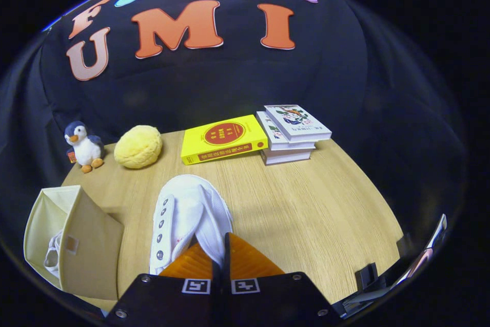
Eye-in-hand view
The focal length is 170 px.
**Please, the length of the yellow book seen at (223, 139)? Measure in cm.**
Best guess, 25.2 cm.

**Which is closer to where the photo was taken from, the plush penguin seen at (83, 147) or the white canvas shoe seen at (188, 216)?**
Pretty sure it's the white canvas shoe.

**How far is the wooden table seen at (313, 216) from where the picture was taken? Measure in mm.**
312 mm.

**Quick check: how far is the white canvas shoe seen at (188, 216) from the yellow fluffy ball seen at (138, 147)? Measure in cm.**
That's roughly 40.7 cm.

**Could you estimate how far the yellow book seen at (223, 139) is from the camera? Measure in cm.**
Its depth is about 48.5 cm.

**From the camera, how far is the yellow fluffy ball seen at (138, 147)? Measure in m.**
Estimated at 0.457 m.

